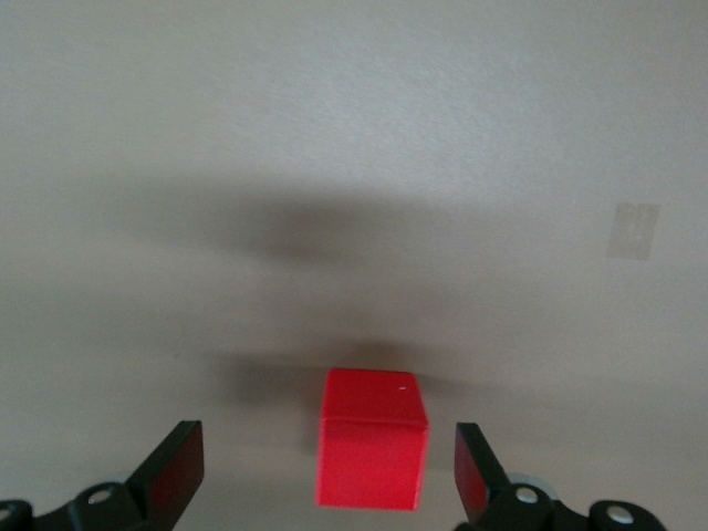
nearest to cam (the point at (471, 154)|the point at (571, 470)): The point at (471, 154)
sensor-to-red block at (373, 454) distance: 19.6 centimeters
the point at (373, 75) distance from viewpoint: 19.9 centimeters
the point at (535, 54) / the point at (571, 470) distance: 22.9 centimeters
